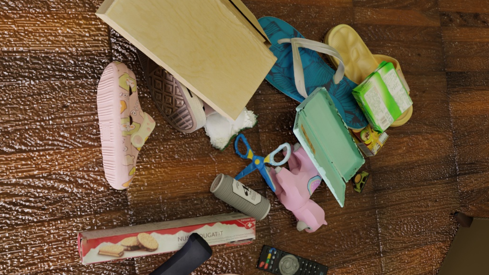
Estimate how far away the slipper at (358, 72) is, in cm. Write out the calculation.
Opposite edges: (331, 28), (411, 116)
True size across the view ≈ 24.2 cm
Apparent size = √((411 − 331)² + (116 − 28)²) = 119 px
Focal length ≈ 440 px
Depth = focal length × true size ÷ apparent size = 440 × 24.2 ÷ 119 = 89.5 cm
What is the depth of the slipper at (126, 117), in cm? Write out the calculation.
Opposite edges: (114, 61), (127, 187)
True size across the view ≈ 19.8 cm
Apparent size = √((127 − 114)² + (187 − 61)²) = 127 px
Depth = focal length × true size ÷ apparent size = 440 × 19.8 ÷ 127 = 68.6 cm
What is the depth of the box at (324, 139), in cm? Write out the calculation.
Opposite edges: (318, 87), (343, 206)
True size across the view ≈ 22.1 cm
Apparent size = √((343 − 318)² + (206 − 87)²) = 122 px
Depth = focal length × true size ÷ apparent size = 440 × 22.1 ÷ 122 = 79.7 cm
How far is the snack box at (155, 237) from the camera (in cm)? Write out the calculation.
Opposite edges: (78, 249), (256, 226)
True size across the view ≈ 28.9 cm
Apparent size = √((256 − 78)² + (249 − 226)²) = 179 px
Depth = focal length × true size ÷ apparent size = 440 × 28.9 ÷ 179 = 71.0 cm
